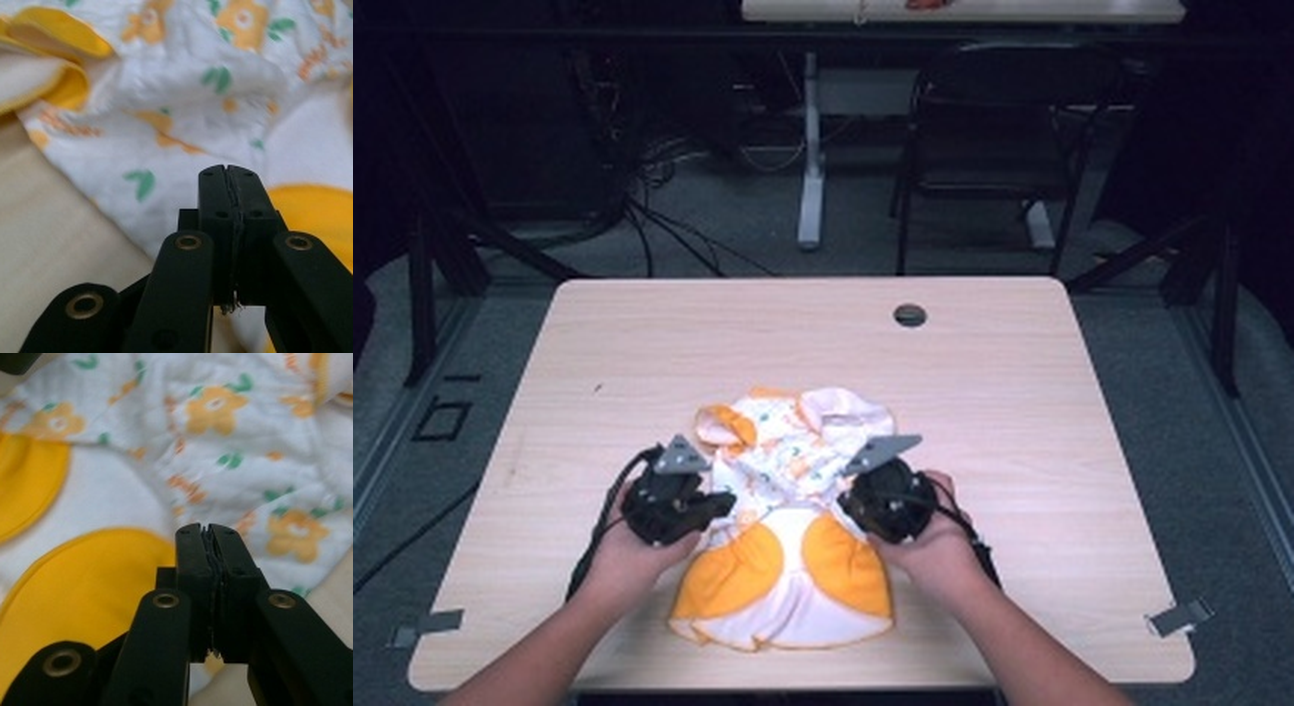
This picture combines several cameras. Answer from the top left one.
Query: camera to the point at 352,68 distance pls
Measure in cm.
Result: About 17 cm.
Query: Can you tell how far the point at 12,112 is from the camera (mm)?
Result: About 160 mm.
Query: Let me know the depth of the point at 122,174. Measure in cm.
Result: About 13 cm.
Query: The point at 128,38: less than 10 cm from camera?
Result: No.
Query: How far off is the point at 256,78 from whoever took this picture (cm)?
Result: About 16 cm.
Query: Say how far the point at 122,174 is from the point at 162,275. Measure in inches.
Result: About 3 in.
